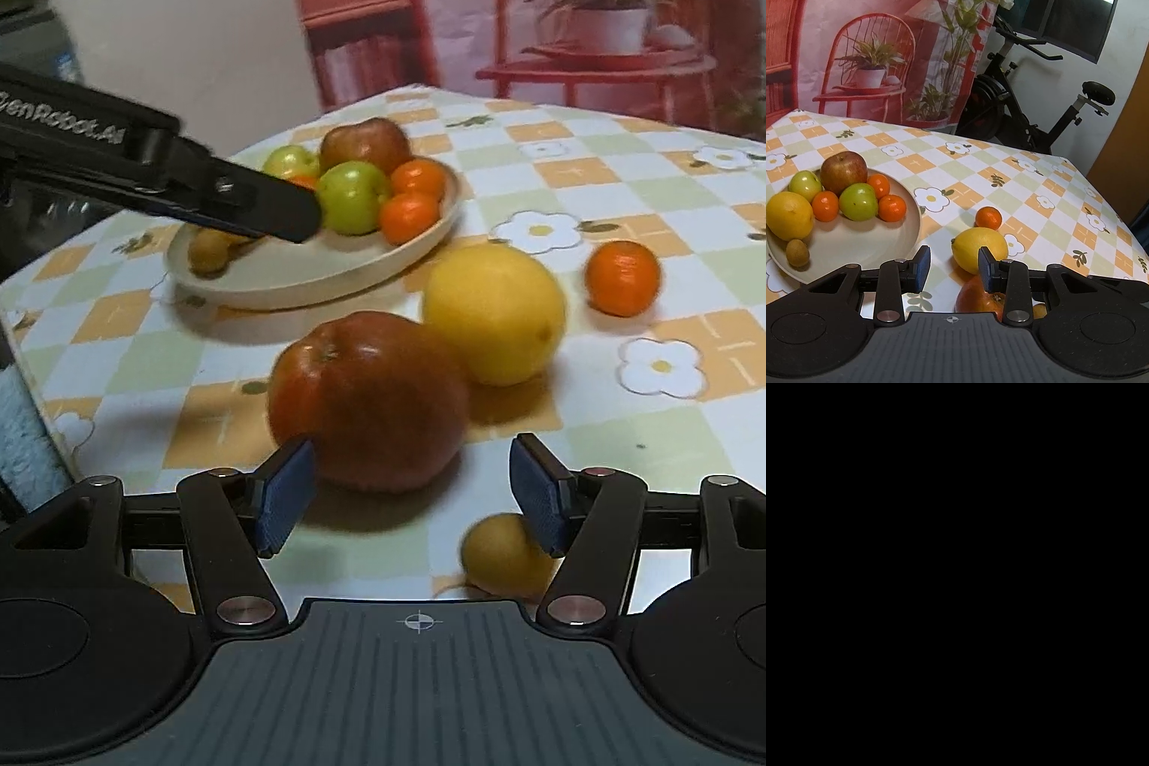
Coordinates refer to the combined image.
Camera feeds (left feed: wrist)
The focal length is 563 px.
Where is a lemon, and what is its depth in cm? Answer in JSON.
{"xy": [495, 316], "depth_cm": 20.1}
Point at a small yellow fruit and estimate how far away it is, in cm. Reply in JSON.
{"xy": [503, 556], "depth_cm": 14.5}
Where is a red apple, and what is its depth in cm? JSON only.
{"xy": [371, 398], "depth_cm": 16.7}
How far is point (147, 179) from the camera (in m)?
0.120
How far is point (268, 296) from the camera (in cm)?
28.5
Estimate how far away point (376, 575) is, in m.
0.166
